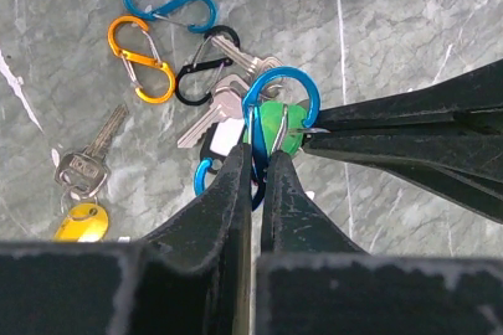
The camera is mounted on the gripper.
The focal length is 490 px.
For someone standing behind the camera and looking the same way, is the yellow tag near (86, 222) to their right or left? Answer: Left
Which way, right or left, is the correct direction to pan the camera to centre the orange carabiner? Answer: Left
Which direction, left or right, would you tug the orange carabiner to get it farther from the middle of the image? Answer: Left
